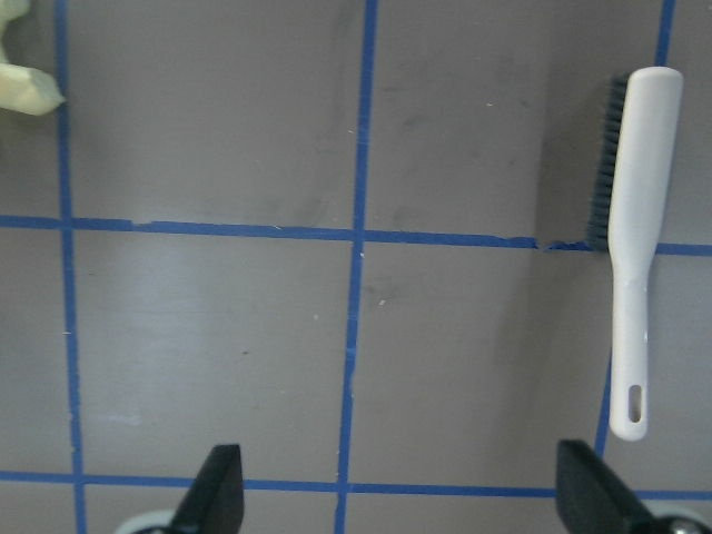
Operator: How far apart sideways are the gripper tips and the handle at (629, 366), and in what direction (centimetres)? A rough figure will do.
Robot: Right 19 centimetres.
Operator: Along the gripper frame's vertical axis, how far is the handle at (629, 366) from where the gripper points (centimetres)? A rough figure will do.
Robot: Down 4 centimetres.
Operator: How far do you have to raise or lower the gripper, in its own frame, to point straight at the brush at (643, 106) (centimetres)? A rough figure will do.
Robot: Up 15 centimetres.
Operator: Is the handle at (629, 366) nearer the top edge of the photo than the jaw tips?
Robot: Yes.
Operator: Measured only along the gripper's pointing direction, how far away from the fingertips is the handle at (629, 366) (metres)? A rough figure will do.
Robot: 0.22 metres.
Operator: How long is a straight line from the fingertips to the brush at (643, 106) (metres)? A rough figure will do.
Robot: 0.34 metres.
